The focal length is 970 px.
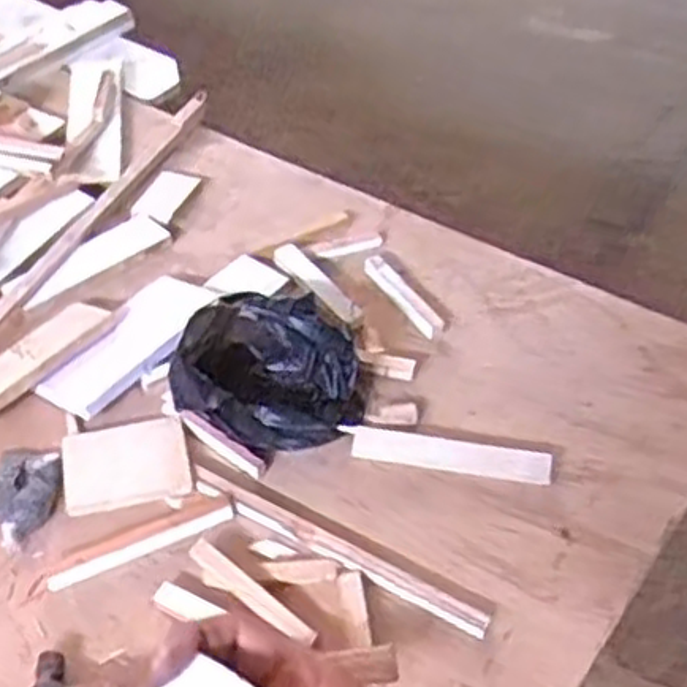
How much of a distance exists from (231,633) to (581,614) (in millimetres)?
542

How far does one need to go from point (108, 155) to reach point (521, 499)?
72.8cm

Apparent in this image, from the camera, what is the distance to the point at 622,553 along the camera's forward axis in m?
0.901

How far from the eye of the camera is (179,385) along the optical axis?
3.178 feet

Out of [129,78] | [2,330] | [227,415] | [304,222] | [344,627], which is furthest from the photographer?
[129,78]

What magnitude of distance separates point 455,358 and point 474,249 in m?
0.187

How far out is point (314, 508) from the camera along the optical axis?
3.043 ft

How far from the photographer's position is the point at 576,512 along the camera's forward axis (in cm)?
92.9

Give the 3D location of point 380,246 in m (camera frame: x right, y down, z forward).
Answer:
(0.044, -0.117, 1.178)

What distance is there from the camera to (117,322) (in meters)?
1.065

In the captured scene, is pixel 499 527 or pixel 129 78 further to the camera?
pixel 129 78

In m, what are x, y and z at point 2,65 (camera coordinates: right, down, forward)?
(-0.528, -0.430, 1.483)

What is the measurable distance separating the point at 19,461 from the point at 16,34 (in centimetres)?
86.9

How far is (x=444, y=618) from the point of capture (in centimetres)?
85.2

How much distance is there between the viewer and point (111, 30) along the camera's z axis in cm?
147.8

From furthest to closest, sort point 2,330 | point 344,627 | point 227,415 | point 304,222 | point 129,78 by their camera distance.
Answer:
point 129,78, point 304,222, point 2,330, point 227,415, point 344,627

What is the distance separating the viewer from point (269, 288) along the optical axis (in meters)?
1.150

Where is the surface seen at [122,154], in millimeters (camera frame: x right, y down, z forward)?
(-301, -258, 1315)

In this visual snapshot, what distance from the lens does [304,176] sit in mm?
1289

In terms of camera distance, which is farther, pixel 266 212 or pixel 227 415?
pixel 266 212

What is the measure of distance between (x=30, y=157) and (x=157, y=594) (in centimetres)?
61.8

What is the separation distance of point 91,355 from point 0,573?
0.857 feet

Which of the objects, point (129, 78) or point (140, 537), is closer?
point (140, 537)
